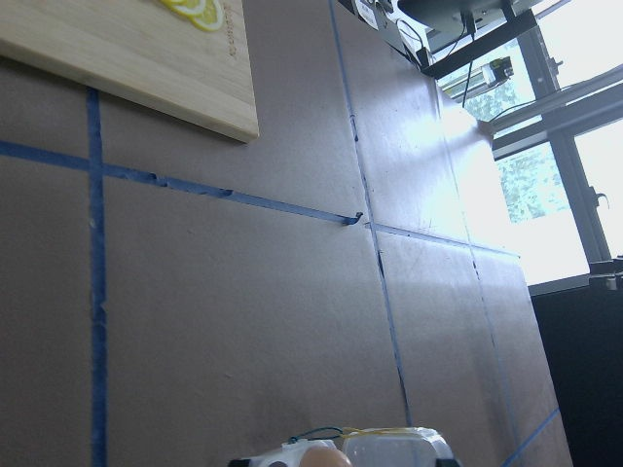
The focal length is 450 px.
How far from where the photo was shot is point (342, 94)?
0.685 metres

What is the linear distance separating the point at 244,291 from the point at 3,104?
0.751 ft

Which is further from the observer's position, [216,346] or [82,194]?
[216,346]

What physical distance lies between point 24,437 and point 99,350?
63 mm

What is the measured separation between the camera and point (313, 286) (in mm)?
497

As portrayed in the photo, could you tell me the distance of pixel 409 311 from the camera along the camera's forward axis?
26.04 inches

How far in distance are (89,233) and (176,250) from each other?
0.071 meters

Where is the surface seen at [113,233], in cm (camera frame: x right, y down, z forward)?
(-14.3, -0.2, 32.7)

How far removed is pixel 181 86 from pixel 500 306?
87.1 centimetres

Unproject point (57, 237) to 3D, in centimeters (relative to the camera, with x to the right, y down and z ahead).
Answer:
(-16.6, 0.1, 29.6)

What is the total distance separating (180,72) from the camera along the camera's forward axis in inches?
15.78

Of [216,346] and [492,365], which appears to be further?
[492,365]

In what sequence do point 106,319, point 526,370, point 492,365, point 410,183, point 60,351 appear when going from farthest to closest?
point 526,370 > point 492,365 > point 410,183 > point 106,319 > point 60,351

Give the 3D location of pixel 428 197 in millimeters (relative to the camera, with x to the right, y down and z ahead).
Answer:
(219, -74, 850)

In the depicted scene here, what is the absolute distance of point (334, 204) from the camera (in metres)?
0.580

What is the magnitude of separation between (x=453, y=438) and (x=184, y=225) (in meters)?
0.518

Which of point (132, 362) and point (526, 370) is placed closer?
point (132, 362)

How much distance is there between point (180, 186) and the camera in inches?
15.27

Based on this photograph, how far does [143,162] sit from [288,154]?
0.662 feet

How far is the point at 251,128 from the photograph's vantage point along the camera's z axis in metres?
0.459

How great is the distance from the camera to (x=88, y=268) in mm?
305

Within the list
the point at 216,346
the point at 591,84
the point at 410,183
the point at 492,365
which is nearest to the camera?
the point at 216,346

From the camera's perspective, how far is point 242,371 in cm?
38.7
